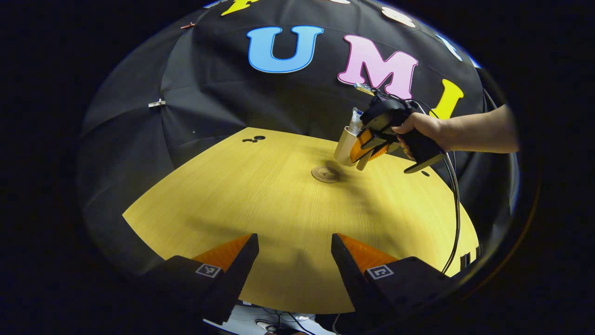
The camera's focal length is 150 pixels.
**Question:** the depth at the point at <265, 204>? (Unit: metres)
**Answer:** 0.308 m

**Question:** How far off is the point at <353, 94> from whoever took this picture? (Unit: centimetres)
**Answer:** 51.4 cm

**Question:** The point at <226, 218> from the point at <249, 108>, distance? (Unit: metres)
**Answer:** 0.593 m

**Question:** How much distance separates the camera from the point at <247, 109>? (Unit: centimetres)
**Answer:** 63.5 cm

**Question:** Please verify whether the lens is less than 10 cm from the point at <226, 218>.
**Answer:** no

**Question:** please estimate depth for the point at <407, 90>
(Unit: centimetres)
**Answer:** 42.4 cm

